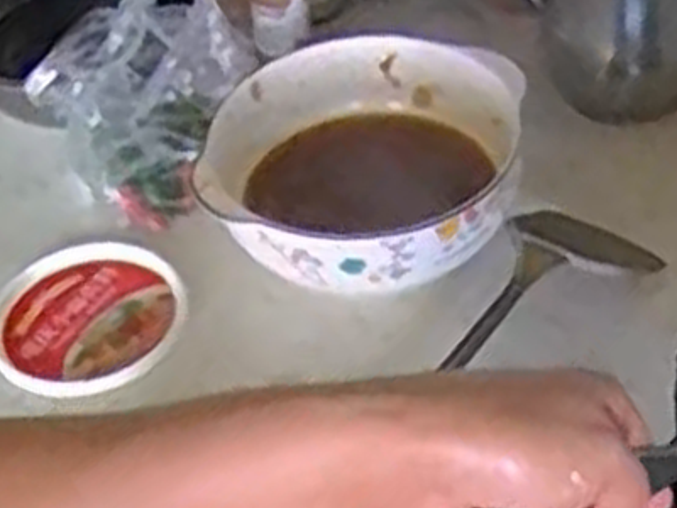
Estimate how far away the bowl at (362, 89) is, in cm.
82.9
